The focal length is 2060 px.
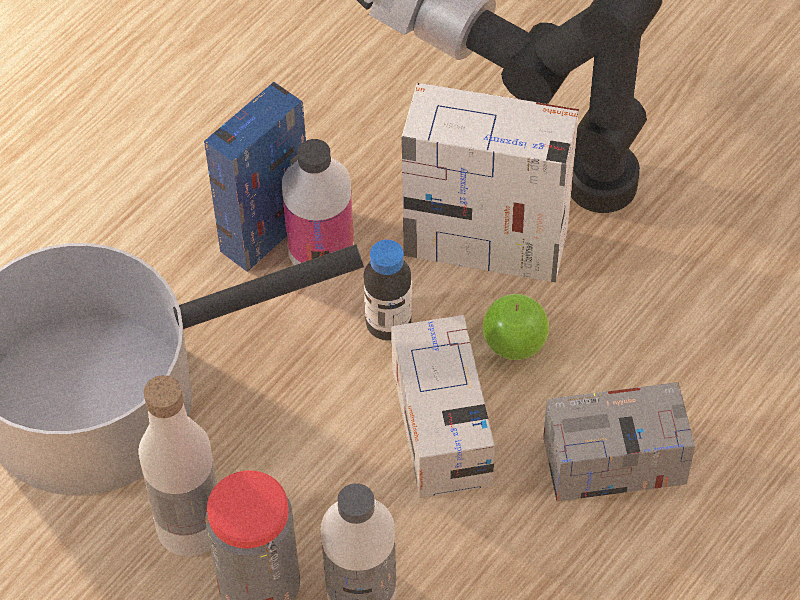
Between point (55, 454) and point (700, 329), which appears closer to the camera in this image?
point (55, 454)

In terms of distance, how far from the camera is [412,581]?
1.803 m

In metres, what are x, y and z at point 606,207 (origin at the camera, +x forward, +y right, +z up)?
(2.009, 0.201, 0.090)

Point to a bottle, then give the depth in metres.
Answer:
[316, 203], 1.893 metres

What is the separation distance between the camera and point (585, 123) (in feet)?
6.367

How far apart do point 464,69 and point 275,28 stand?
205 mm

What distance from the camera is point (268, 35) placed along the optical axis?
7.067 feet

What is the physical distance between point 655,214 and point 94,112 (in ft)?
1.891

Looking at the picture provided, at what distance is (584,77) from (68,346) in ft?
1.960

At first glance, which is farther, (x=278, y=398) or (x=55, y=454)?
(x=278, y=398)

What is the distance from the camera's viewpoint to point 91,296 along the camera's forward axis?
76.00 inches

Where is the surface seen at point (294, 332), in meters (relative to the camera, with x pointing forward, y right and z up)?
(1.948, -0.100, -0.031)

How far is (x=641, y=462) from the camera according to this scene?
1.806 meters

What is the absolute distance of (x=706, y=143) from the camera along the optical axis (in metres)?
2.068

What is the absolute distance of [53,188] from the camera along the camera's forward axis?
2.046 metres

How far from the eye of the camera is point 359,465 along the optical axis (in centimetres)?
186.8

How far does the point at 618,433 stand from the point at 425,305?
0.844 feet

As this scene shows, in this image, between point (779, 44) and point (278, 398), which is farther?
point (779, 44)
